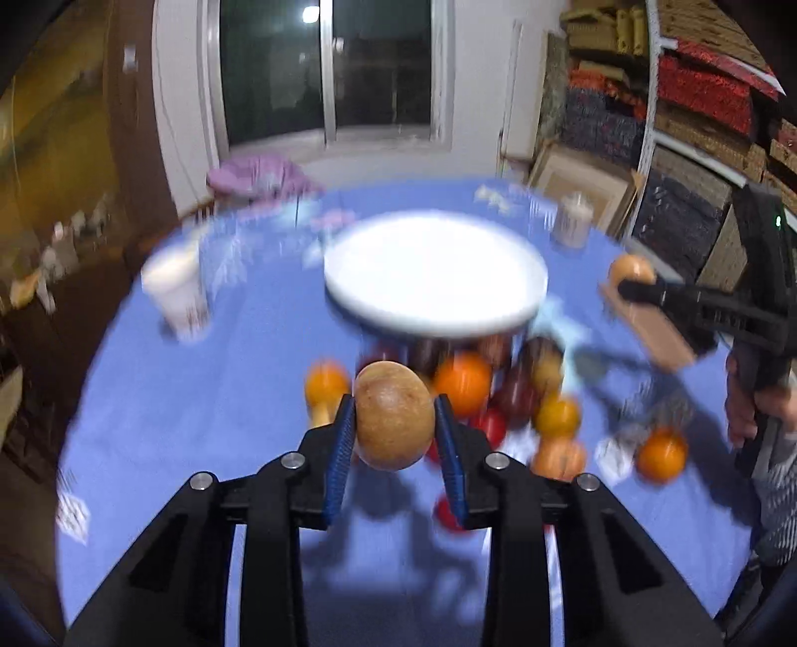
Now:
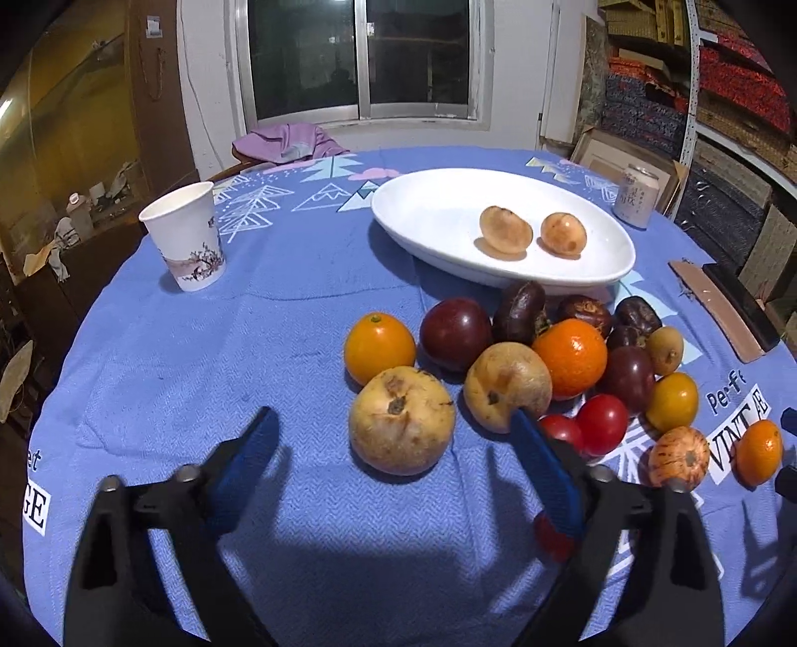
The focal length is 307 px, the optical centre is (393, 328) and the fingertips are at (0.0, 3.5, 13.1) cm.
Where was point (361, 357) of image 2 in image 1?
[313, 396]
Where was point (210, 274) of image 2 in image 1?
[200, 325]
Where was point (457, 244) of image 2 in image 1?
[393, 297]
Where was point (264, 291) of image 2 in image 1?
[245, 341]
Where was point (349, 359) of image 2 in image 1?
[307, 396]
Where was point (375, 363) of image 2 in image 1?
[323, 399]
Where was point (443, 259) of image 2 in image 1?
[378, 314]
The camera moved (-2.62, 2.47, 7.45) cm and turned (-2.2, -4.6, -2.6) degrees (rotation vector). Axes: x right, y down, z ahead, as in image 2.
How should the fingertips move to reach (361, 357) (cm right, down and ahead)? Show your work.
Same point in image 1: (313, 396)
Lens distortion: too large to triangulate
Depth ~ 14.5 cm
Right of the camera = (x - centre x) * depth / focal length = (361 - 393) * 14.5 / 307 = -1.5 cm
Down from the camera = (y - centre y) * depth / focal length = (357 - 328) * 14.5 / 307 = 1.4 cm
From the fingertips = (right, down, depth) - fingertips = (-1.5, 1.4, 14.5) - (0.0, 3.5, 13.1) = (-1.5, -2.1, 1.4) cm
Between the fingers? no
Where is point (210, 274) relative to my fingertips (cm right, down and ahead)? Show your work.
Same point in image 1: (200, 325)
Lens distortion: too large to triangulate
Depth ~ 23.7 cm
Right of the camera ~ -16.4 cm
Down from the camera ~ -4.8 cm
From the fingertips = (right, down, depth) - fingertips = (-16.4, -4.8, 23.7) - (0.0, 3.5, 13.1) = (-16.4, -8.3, 10.6) cm
Between the fingers? no
